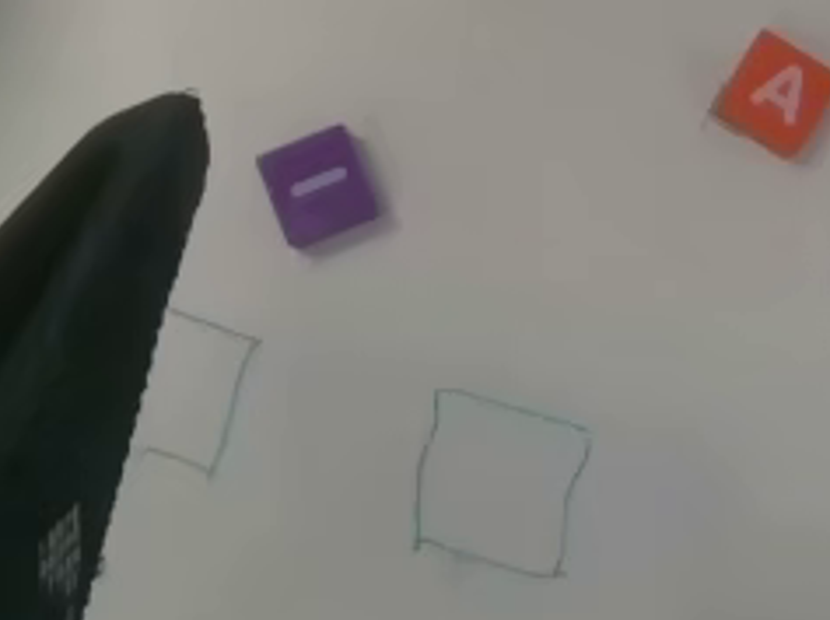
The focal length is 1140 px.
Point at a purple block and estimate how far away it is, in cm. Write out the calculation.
Location: (313, 173)
Edges: (302, 143), (338, 234)
Apparent span = √((338 − 302)² + (234 − 143)²) = 98 px
Actual span ≈ 3.0 cm
Distance from the camera = focal length × actual span / apparent span = 1140 × 3.0 / 98 = 34.9 cm
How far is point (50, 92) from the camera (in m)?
0.367
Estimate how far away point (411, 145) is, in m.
0.369
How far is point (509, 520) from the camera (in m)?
0.353
